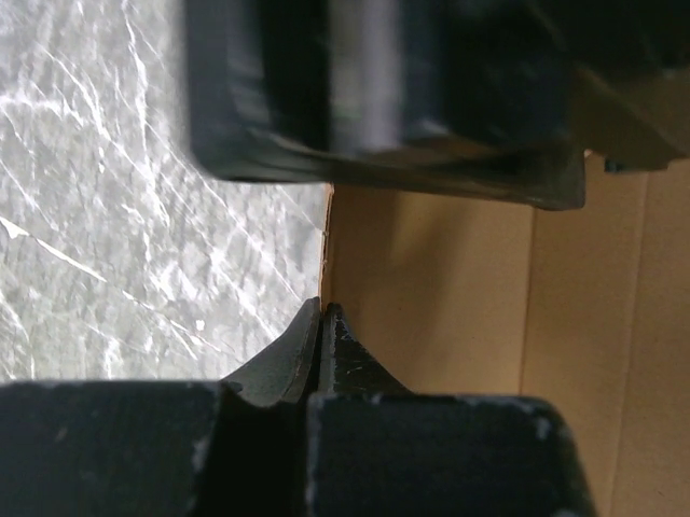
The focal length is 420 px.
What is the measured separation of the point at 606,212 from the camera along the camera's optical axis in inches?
6.03

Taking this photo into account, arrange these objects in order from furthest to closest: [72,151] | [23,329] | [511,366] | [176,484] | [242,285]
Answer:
[23,329]
[72,151]
[242,285]
[511,366]
[176,484]

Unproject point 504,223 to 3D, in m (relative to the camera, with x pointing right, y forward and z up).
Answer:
(0.070, 0.184, 0.016)

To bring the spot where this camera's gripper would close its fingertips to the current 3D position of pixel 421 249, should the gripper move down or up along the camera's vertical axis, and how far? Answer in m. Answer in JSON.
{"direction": "up", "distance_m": 0.023}

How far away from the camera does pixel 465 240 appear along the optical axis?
7.26 inches

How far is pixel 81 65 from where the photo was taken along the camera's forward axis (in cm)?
26.9

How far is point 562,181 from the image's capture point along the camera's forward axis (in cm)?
9.1

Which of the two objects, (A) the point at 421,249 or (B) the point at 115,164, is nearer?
(A) the point at 421,249

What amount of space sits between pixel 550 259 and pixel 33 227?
327 mm

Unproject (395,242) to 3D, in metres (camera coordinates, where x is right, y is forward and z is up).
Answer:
(0.022, 0.181, 0.008)

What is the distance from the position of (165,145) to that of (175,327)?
11.6cm

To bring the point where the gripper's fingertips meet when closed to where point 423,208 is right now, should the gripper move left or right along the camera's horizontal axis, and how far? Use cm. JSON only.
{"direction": "right", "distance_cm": 4.0}

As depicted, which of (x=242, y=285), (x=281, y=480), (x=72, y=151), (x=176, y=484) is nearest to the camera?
(x=176, y=484)

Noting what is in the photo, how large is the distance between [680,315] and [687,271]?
0.015 meters

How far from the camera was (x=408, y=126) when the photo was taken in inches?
1.20

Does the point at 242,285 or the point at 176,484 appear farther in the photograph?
the point at 242,285

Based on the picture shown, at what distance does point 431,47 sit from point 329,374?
0.218 ft

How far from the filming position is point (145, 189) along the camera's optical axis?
267 mm

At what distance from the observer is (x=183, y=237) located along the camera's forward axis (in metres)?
0.264

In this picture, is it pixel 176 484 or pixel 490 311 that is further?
pixel 490 311

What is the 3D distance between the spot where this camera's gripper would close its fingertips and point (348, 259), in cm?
3.4

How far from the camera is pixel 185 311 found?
27.0 cm

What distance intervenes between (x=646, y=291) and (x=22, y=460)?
17.5 centimetres

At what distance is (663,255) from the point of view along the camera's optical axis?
0.143 metres

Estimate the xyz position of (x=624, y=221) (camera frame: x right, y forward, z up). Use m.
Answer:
(0.101, 0.150, 0.014)

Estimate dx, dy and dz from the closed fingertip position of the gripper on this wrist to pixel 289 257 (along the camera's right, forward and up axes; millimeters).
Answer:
(-26, 98, 20)
